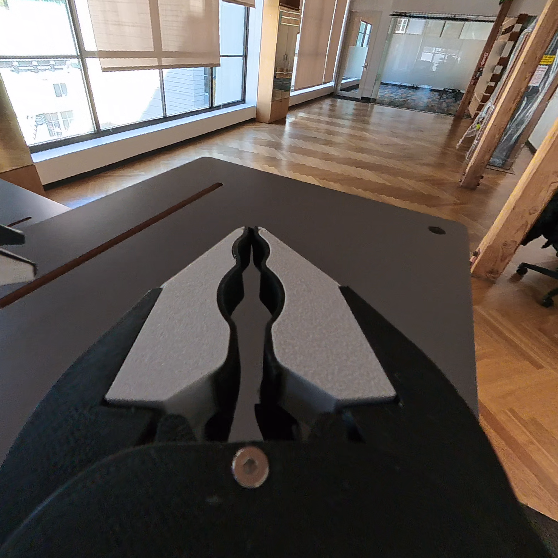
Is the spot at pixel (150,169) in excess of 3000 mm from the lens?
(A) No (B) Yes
B
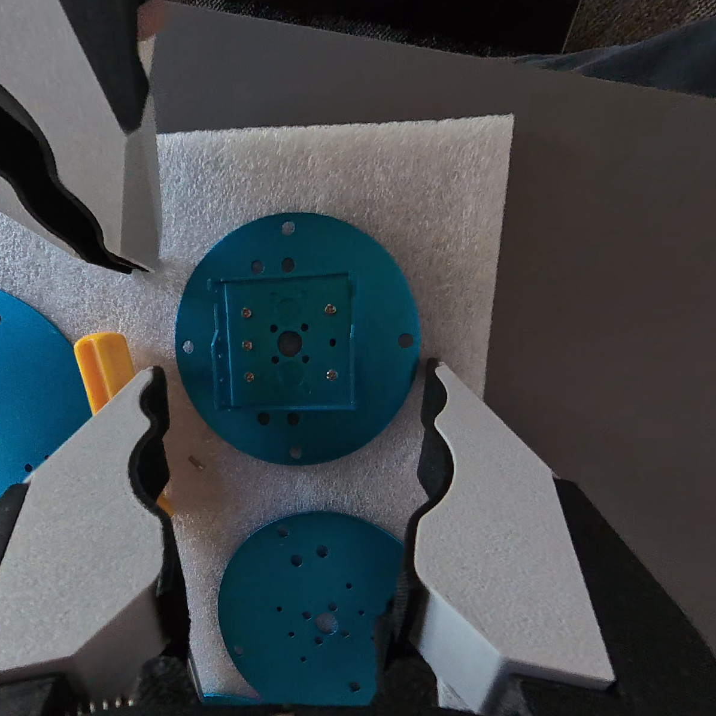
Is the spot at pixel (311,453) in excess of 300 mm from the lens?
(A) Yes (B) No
B
